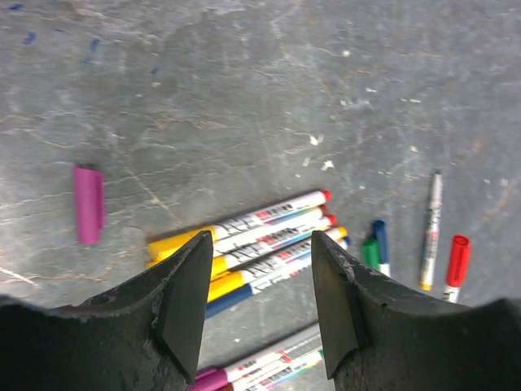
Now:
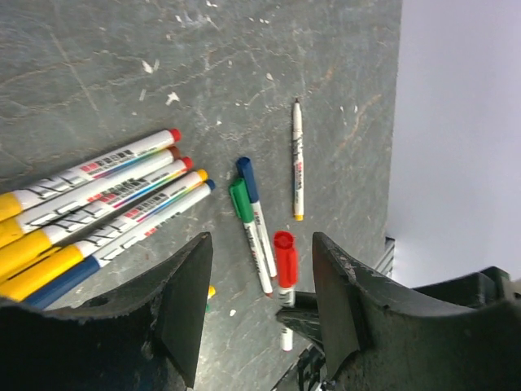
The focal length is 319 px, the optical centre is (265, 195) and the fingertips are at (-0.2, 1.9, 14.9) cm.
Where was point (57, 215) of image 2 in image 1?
[234, 247]
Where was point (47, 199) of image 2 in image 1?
[232, 234]
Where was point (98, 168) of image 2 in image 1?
[267, 216]
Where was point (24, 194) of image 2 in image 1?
[219, 228]
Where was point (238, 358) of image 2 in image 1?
out of view
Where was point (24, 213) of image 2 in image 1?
[216, 242]
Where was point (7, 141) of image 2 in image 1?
[216, 190]
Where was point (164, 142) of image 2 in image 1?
[317, 201]
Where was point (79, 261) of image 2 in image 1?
[240, 285]
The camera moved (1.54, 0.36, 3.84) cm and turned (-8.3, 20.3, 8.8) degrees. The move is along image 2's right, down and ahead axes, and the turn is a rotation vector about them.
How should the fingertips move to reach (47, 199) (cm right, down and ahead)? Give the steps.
In image 1: (232, 234)
Lens distortion: small
With the camera's turn undone = (232, 234) rotated by (8.3, -20.3, -8.8) degrees = (113, 203)
Parallax in x = 113 - 47 = 66 px
Pixels from centre = 113 - 265 = -152 px
Depth = (focal length * move right - pixels from centre * move ahead) / parallax = (319 * 1.54 - (-152) * 3.84) / 66 = (491.26 - (-583.68)) / 66 = 1074.94 / 66 = 16.3 cm
Right of the camera ~ -11.3 cm
Down from the camera ~ 0.2 cm
Offset = (right, down, depth) - fingertips = (-11.3, 0.2, 16.3) - (-0.2, 1.9, 14.9) = (-11.1, -1.7, 1.4) cm
If I closed now, would that point be between the fingertips? no
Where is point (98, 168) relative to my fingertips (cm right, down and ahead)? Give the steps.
In image 1: (267, 216)
Lens distortion: small
With the camera's turn undone = (267, 216) rotated by (8.3, -20.3, -8.8) degrees = (149, 178)
Parallax in x = 149 - 98 = 51 px
Pixels from centre = 149 - 265 = -116 px
Depth = (focal length * move right - pixels from centre * move ahead) / parallax = (319 * 1.54 - (-116) * 3.84) / 51 = (491.26 - (-445.44)) / 51 = 936.7 / 51 = 18.4 cm
Right of the camera = (x - centre x) * depth / focal length = (98 - 265) * 18.4 / 319 = -9.6 cm
Down from the camera = (y - centre y) * depth / focal length = (168 - 195) * 18.4 / 319 = -1.6 cm
Offset = (right, down, depth) - fingertips = (-9.6, -1.6, 18.4) - (-0.2, 1.9, 14.9) = (-9.4, -3.5, 3.5) cm
If I closed now, would that point be between the fingertips? no
